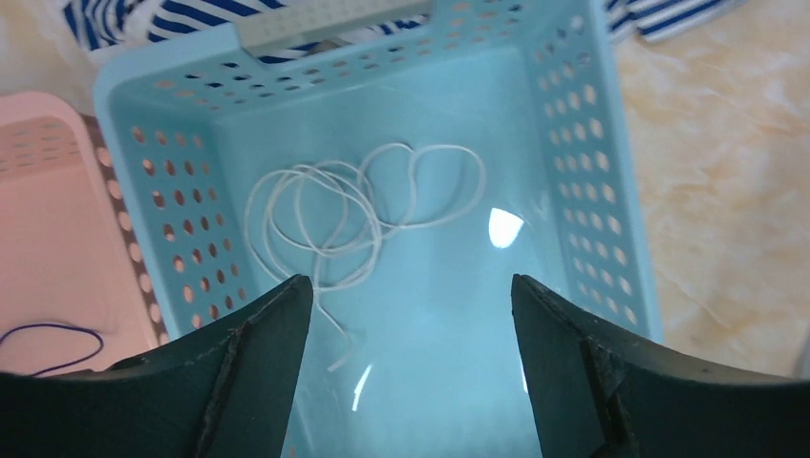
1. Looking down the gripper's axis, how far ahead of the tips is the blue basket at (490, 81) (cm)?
about 14.3 centimeters
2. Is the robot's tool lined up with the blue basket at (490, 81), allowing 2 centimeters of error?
nope
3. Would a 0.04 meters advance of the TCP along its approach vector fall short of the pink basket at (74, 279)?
yep
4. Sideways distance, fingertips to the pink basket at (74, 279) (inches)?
left 8.4 inches
